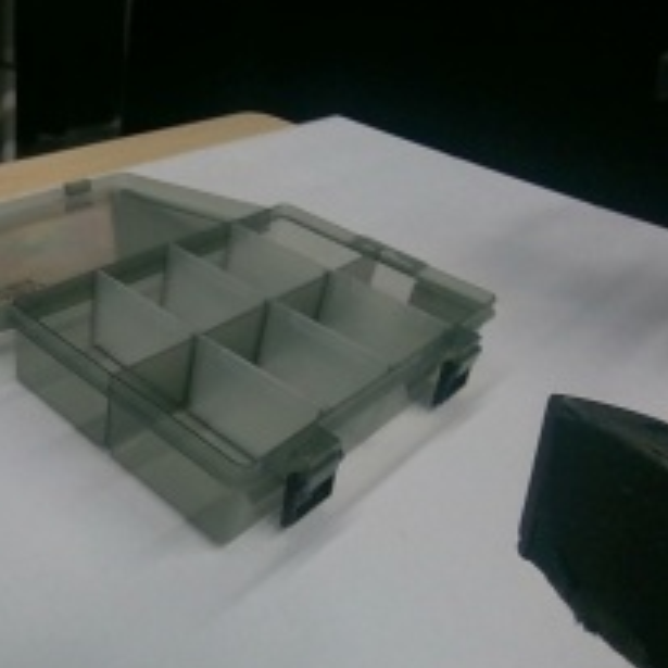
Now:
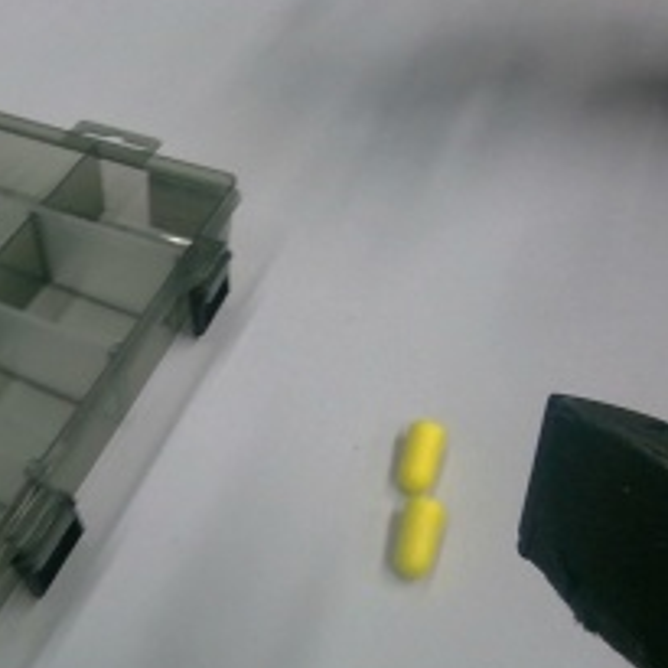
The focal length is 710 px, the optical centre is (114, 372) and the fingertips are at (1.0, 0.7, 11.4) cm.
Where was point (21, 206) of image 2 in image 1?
[317, 267]
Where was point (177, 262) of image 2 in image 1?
[443, 332]
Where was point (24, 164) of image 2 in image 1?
[315, 249]
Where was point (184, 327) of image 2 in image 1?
[424, 396]
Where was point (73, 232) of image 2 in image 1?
[357, 295]
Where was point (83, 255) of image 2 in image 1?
[360, 313]
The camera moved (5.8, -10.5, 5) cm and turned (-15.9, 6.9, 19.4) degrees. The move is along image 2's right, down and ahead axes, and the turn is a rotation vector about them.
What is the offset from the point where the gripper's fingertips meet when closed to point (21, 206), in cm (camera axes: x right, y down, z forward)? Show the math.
Same point in image 1: (317, 267)
Lens distortion: small
Without the rotation = (317, 267) rotated by (15.9, -6.9, -19.4) degrees = (159, 6)
Parallax in y = 6 − 206 = -200 px
Pixels from centre = 6 − 372 = -366 px
Depth = (focal length × move down − pixels from centre × move ahead) / parallax = (710 × (-10.5) − (-366) × 5) / (-200) = (-7455 − (-1830)) / (-200) = -5625 / (-200) = 28.1 cm
Right of the camera = (x − centre x) × depth / focal length = (21 − 114) × 28.1 / 710 = -3.7 cm
Down from the camera = (y − centre y) × depth / focal length = (206 − 372) × 28.1 / 710 = -6.6 cm
Offset = (right, down, depth) − fingertips = (-3.7, -6.6, 28.1) − (1.0, 0.7, 11.4) = (-4.7, -7.3, 16.7) cm
Between the fingers? no
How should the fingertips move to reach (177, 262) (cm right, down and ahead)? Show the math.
Same point in image 1: (443, 332)
Lens distortion: small
Without the rotation = (443, 332) rotated by (15.9, -6.9, -19.4) degrees = (300, 37)
Parallax in y = 37 − 262 = -225 px
Pixels from centre = 37 − 372 = -335 px
Depth = (focal length × move down − pixels from centre × move ahead) / parallax = (710 × (-10.5) − (-335) × 5) / (-225) = (-7455 − (-1675)) / (-225) = -5780 / (-225) = 25.7 cm
Right of the camera = (x − centre x) × depth / focal length = (177 − 114) × 25.7 / 710 = 2.3 cm
Down from the camera = (y − centre y) × depth / focal length = (262 − 372) × 25.7 / 710 = -4.0 cm
Offset = (right, down, depth) − fingertips = (2.3, -4.0, 25.7) − (1.0, 0.7, 11.4) = (1.3, -4.7, 14.3) cm
Between the fingers? no
